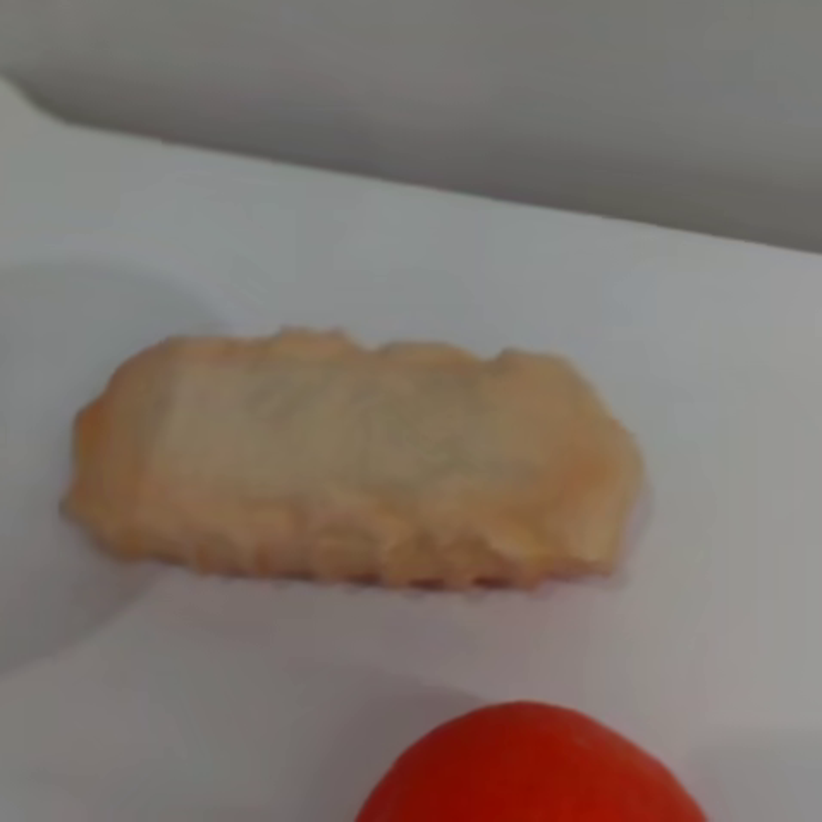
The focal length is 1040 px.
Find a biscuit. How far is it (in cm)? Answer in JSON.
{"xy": [348, 460], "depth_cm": 26.3}
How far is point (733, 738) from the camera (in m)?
0.25
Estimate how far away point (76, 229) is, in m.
0.38
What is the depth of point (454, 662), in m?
0.27
